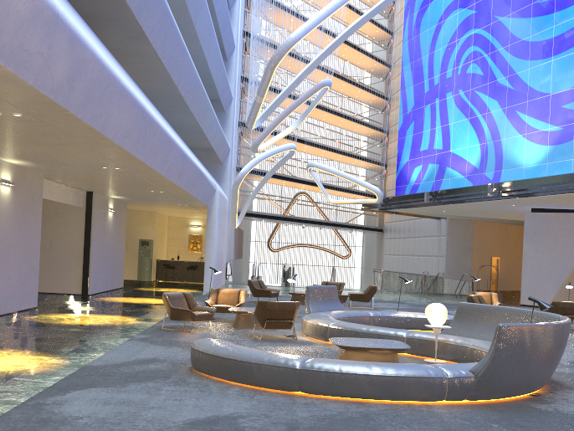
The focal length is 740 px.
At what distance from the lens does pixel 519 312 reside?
12.1 metres

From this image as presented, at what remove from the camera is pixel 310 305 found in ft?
54.5

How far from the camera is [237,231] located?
4589 centimetres

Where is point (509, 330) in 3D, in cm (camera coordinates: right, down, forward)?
(266, 139, 887)

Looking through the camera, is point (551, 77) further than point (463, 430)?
Yes

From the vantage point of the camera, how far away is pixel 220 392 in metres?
8.74

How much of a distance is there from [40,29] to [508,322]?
27.8 ft

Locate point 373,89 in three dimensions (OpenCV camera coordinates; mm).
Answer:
(6540, -9462, 56721)

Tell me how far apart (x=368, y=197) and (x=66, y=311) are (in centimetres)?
4011

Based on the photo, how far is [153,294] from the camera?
87.4 feet

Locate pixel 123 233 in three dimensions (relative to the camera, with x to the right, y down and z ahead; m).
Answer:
(-6.49, 0.70, 29.33)

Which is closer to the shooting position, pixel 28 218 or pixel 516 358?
pixel 516 358

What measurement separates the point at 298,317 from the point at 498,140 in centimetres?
1527

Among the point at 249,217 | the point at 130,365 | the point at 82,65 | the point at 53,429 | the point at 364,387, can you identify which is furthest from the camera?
the point at 249,217

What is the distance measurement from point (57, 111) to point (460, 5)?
92.8 ft

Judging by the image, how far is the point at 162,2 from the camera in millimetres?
15187

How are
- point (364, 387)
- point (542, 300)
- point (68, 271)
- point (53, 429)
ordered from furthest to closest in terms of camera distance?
1. point (542, 300)
2. point (68, 271)
3. point (364, 387)
4. point (53, 429)

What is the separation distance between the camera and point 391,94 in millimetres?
58810

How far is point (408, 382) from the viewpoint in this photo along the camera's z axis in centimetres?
860

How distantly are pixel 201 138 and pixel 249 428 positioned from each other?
27676 mm

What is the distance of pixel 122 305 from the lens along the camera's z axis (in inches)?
830

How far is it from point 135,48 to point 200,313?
770 centimetres

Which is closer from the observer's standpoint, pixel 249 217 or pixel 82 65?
pixel 82 65
